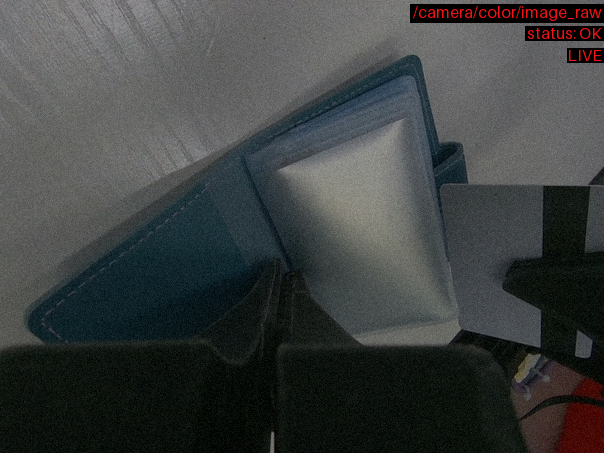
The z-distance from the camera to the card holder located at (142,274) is 116 mm.
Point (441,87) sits 181 mm from the camera.
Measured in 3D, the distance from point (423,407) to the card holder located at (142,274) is 105 mm.
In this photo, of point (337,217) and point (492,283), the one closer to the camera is point (337,217).
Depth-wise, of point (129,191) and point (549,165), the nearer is point (129,191).
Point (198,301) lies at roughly 132 mm from the camera.
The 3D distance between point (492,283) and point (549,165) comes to 174 mm.
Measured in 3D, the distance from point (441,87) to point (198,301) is 151 mm.
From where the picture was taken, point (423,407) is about 30 mm away.
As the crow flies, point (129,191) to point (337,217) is 70 mm.
